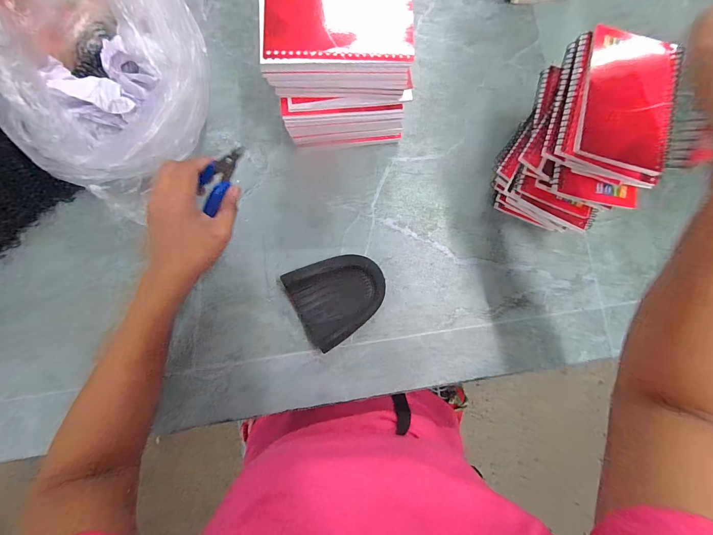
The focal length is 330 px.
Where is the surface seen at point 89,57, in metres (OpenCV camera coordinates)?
(-0.345, -0.271, 0.423)

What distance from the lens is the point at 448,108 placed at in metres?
0.44

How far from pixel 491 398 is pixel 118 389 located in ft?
4.34

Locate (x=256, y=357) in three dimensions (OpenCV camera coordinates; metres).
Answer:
(-0.121, 0.109, 0.398)

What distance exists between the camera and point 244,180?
415mm

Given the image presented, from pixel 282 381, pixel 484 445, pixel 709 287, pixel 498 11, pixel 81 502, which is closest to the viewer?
pixel 709 287

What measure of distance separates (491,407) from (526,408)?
0.13 m

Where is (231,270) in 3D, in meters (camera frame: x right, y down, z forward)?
(-0.153, 0.004, 0.402)

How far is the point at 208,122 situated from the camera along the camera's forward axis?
0.42 metres

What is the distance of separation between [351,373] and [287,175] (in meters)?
0.26

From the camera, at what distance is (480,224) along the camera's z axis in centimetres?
42.1

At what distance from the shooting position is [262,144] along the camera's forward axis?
425 mm

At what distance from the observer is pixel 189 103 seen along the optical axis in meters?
0.34

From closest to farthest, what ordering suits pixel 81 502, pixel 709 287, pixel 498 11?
pixel 709 287 → pixel 81 502 → pixel 498 11

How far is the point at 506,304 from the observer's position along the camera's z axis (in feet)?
1.35

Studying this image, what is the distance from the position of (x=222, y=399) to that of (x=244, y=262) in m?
0.17

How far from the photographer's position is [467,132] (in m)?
0.43

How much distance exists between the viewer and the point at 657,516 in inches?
8.18

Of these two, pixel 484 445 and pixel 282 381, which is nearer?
pixel 282 381

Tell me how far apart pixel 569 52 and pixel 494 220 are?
184 mm

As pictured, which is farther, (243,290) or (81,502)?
(243,290)

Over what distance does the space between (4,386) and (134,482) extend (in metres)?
0.23

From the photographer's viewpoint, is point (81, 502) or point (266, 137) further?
point (266, 137)
